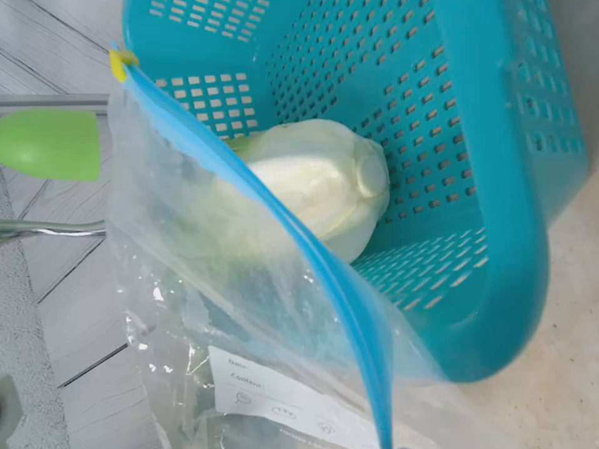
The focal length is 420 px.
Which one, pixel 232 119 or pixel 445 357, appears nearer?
pixel 445 357

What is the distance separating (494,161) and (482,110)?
10 mm

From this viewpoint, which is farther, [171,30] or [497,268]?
[171,30]

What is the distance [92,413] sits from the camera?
2.506ft

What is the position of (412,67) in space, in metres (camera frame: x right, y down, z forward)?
(0.065, -0.083, 0.229)

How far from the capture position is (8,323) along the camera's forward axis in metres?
0.732

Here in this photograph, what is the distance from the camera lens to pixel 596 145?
0.475 feet

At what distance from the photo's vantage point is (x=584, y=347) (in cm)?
16.6

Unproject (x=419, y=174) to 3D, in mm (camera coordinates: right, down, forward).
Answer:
(72, -27, 238)

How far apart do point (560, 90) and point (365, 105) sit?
5.80 inches

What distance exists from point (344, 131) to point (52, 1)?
0.542m

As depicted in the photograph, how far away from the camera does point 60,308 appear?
76.2 centimetres

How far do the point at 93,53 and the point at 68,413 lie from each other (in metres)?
0.516

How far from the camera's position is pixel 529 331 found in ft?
0.264

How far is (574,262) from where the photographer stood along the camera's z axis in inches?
6.37

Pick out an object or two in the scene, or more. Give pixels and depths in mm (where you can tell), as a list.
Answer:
- cabbage (320, 180): 229 mm
- zipper strip (287, 227)

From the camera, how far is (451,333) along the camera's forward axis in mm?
99

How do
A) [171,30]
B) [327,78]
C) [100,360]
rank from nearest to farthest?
[327,78], [171,30], [100,360]
